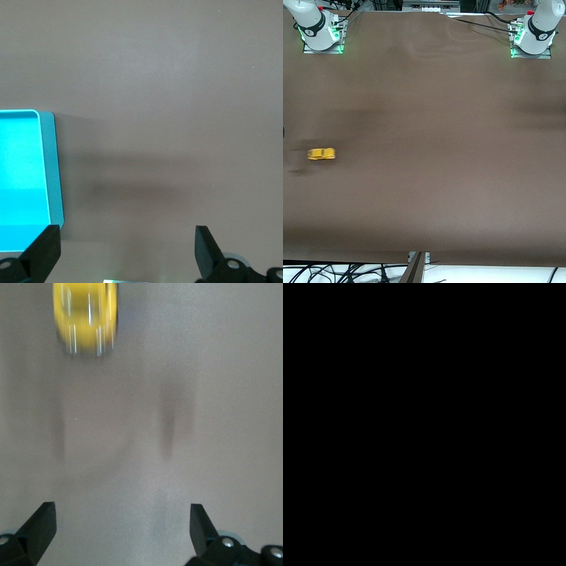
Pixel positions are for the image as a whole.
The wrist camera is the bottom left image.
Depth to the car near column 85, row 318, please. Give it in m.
0.174 metres

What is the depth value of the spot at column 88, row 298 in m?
0.163 metres

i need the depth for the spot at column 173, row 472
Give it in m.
0.202 metres

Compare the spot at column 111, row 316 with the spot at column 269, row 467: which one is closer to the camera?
the spot at column 111, row 316

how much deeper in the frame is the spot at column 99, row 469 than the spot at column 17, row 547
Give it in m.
0.096 metres

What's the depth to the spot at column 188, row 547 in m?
0.215 metres

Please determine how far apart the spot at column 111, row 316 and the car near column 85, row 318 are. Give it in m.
0.020 metres

